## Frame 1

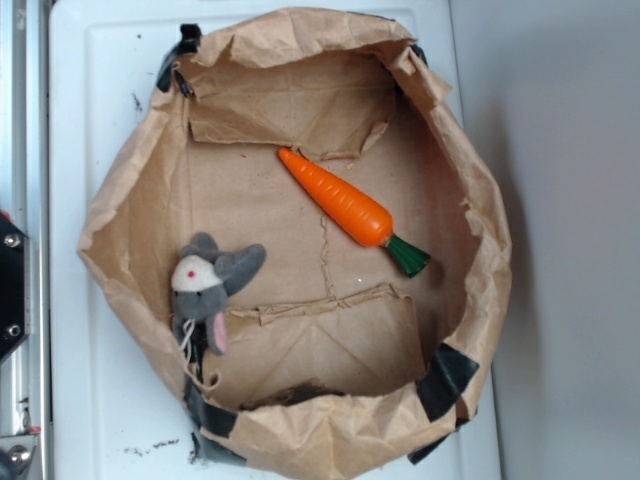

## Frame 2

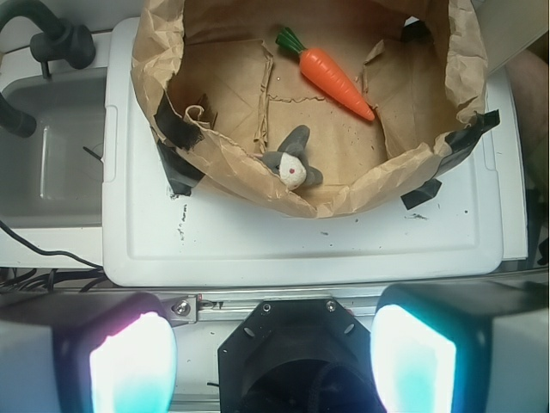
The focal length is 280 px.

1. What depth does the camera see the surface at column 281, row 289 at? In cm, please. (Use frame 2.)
31.1
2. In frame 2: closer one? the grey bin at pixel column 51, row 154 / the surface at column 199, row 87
surface at column 199, row 87
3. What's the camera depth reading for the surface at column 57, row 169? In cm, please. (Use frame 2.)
38.6
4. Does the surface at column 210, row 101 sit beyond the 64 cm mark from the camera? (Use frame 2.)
no
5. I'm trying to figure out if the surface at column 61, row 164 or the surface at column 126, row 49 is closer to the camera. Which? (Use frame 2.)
surface at column 126, row 49
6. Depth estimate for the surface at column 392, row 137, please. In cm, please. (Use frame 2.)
29.1
